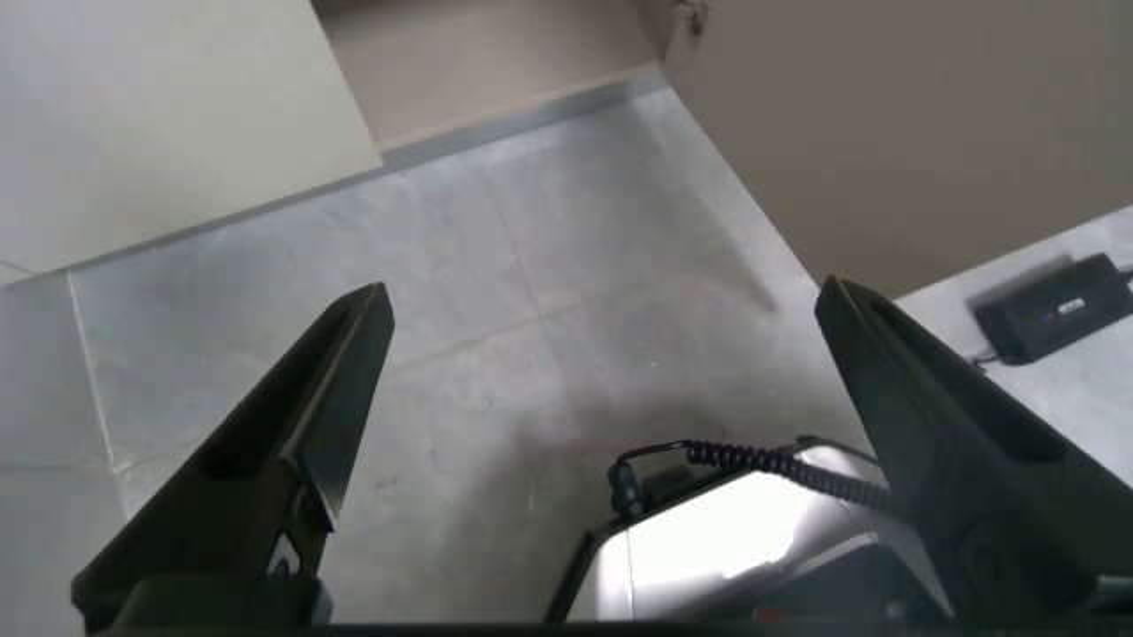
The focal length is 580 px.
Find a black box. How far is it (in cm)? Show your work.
Pixel: (1057, 305)
Opposite edges: (1042, 278), (1070, 343)
Size in pixels = sqrt((1070 - 1042)^2 + (343 - 278)^2) = 71 px
Physical size: about 9.1 cm
Depth = focal length * physical size / size in pixels = 580 * 9.1 / 71 = 74.3 cm
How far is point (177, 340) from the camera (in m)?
0.677
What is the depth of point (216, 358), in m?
0.679
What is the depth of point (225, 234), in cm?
69.8
